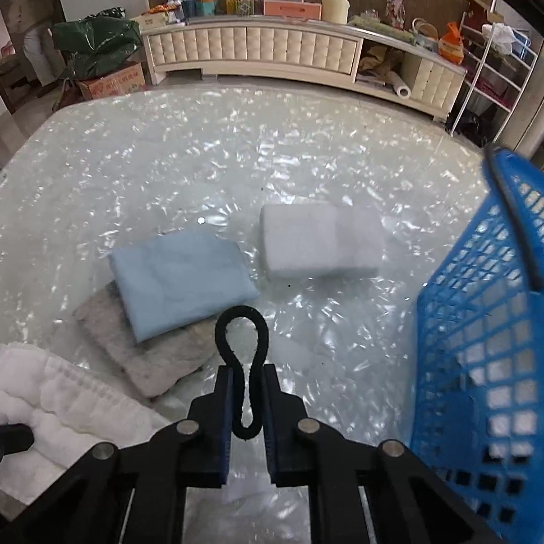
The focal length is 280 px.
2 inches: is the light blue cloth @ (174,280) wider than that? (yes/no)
Yes
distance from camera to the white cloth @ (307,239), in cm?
17.6 centimeters
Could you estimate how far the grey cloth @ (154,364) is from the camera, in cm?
15.3 centimeters
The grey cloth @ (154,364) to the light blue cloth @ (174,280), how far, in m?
0.053 meters
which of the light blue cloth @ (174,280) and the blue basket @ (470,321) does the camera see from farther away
The light blue cloth
